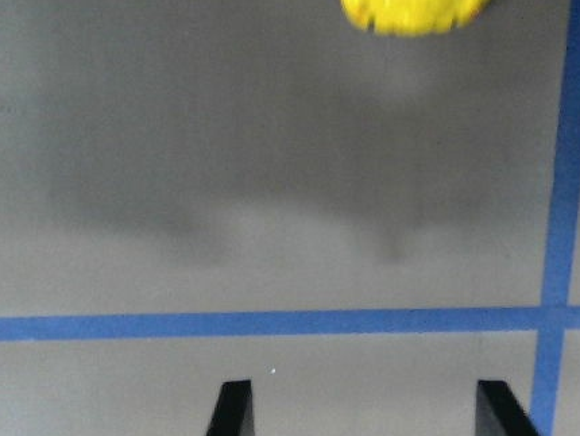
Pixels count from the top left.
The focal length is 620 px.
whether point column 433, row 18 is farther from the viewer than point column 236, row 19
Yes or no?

No

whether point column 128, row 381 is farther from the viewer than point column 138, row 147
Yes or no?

Yes

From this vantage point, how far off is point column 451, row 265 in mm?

222 mm, roughly.

